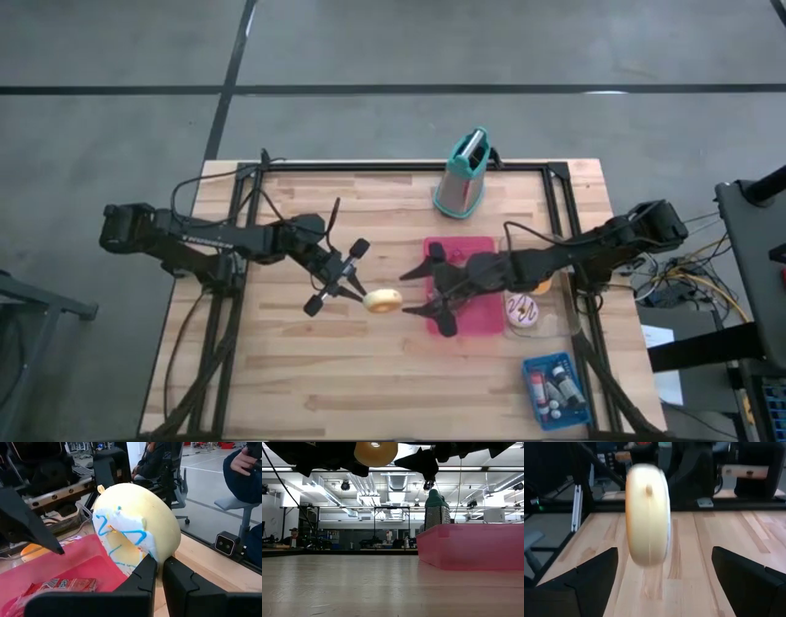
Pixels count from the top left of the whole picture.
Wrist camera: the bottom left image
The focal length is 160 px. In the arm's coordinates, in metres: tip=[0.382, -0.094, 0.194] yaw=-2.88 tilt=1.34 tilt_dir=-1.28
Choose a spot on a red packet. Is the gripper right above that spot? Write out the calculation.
Red packet: pixel (60, 585)
Going straight down, the gripper lands at: (159, 558)
Gap right in the picture ≈ -0.211 m
Gap up in the picture ≈ 0.134 m (as if seen from straight overhead; perspective puts the point's pixel below the landing spot)
Picture right, in the arm's axes = (cos(yaw), sin(yaw)) = (cos(-2.88), sin(-2.88)) = (-0.966, -0.259)
Picture up, in the arm's axes = (-sin(yaw), cos(yaw)) = (0.259, -0.966)
Move = gap right * picture right + gap up * picture up = -0.211 * (-0.966, -0.259) + 0.134 * (0.259, -0.966) = (0.239, -0.075) m
Goal = tip + move = (0.382, -0.094) + (0.239, -0.075) = (0.621, -0.169) m
Distance to move = sqrt(0.239^2 + (-0.075)^2) = 0.250 m
Lined up (within 0.02 m)? 0.250 >= 0.02, so no
